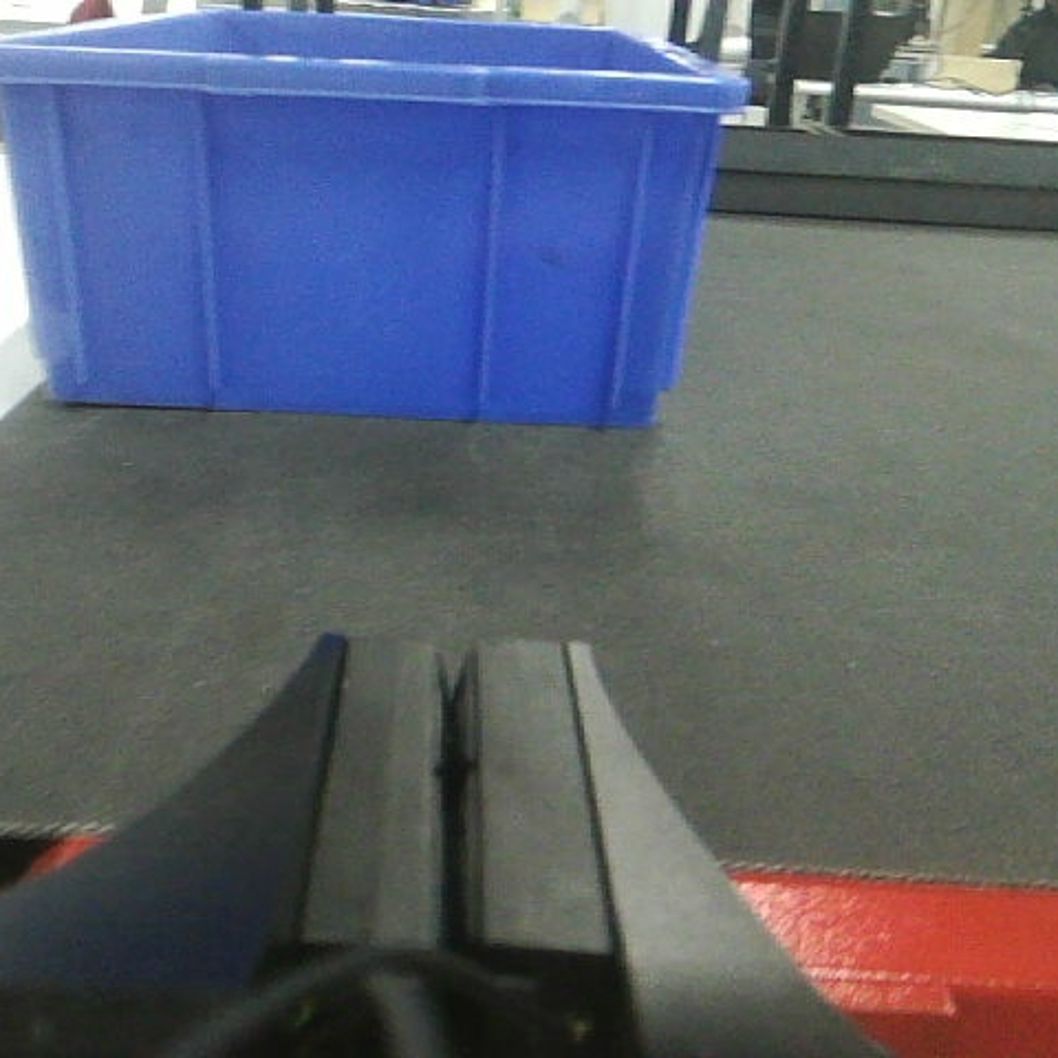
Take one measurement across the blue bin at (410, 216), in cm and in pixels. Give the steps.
Physical span ≈ 32.4 cm
Endpoints: (16, 199), (699, 230)
Apparent span = √((699 − 16)² + (230 − 199)²) = 684 px
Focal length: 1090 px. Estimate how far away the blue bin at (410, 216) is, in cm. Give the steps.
Depth = focal length × physical span ÷ apparent span = 1090 × 32.4 ÷ 684 = 51.6 cm
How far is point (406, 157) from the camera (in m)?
0.500
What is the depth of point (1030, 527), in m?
0.479
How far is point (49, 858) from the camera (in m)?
0.285
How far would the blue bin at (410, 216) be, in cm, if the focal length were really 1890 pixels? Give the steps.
Depth = focal length × physical span ÷ apparent span = 1890 × 32.4 ÷ 684 = 89.5 cm
